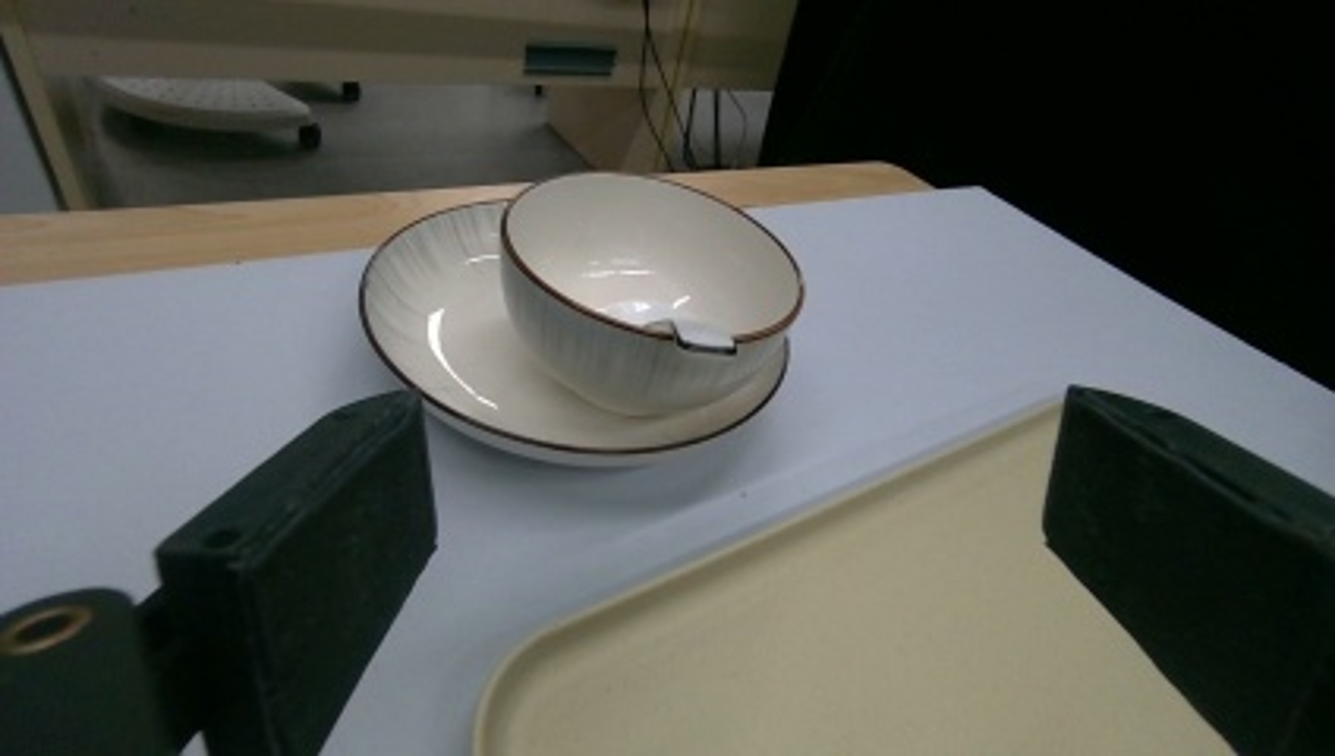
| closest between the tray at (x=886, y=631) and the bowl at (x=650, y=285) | tray |
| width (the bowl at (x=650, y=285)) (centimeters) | 10.8 |
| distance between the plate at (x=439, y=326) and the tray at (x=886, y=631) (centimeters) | 21.1 |
